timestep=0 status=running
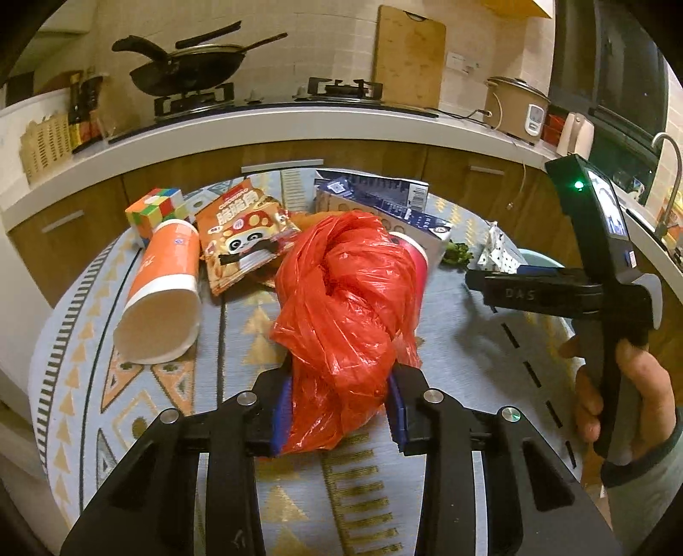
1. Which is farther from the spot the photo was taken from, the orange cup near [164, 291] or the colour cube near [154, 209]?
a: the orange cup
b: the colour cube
b: the colour cube
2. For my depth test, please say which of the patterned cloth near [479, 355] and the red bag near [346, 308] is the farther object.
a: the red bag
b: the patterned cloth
b: the patterned cloth
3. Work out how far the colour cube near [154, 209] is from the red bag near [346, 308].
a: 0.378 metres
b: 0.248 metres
b: 0.248 metres
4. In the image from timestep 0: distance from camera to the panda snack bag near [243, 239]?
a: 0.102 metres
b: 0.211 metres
b: 0.211 metres
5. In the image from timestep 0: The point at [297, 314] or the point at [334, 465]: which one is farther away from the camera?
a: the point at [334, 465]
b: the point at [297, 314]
a: the point at [334, 465]
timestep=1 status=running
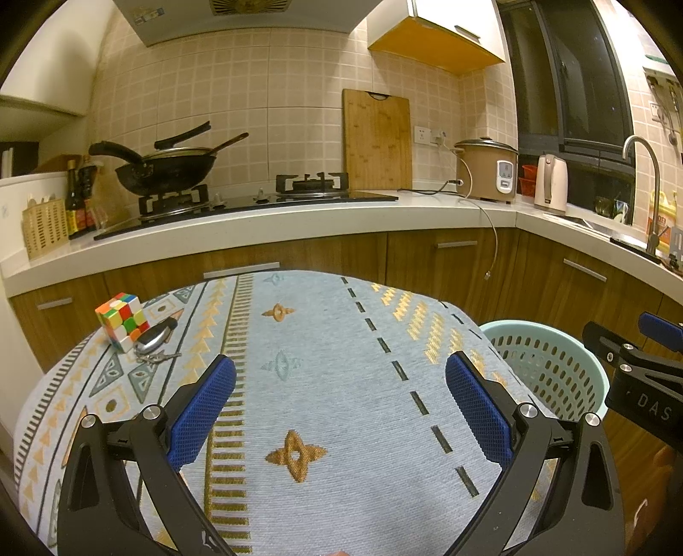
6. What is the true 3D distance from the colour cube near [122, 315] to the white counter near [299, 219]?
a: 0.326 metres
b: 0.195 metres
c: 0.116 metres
a: 0.326 metres
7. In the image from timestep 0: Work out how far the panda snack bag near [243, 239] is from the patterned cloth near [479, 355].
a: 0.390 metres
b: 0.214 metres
b: 0.214 metres
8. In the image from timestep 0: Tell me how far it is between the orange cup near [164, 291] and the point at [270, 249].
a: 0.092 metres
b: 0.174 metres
a: 0.092 metres
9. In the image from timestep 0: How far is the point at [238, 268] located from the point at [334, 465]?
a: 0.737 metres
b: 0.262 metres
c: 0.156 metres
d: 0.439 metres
c: 0.156 metres
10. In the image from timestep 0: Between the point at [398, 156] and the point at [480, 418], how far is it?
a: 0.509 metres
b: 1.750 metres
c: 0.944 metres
a: 0.509 metres
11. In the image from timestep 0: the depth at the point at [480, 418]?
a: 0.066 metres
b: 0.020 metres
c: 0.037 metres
a: 0.066 metres
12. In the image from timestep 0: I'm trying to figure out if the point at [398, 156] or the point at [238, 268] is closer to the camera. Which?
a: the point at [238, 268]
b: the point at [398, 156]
a: the point at [238, 268]
